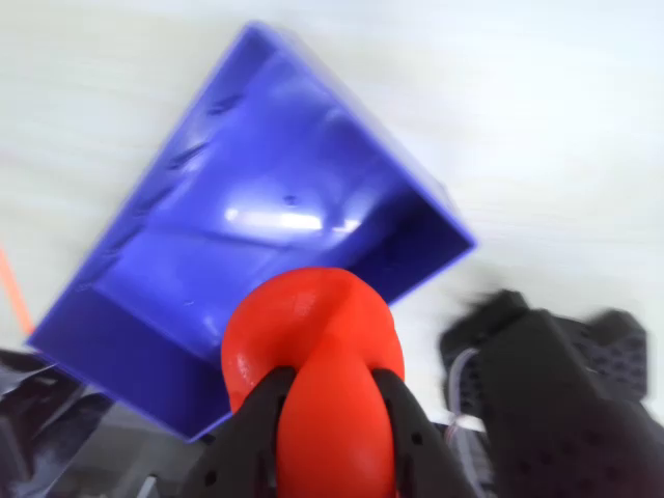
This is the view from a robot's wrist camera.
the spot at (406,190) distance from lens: 7.9 in.
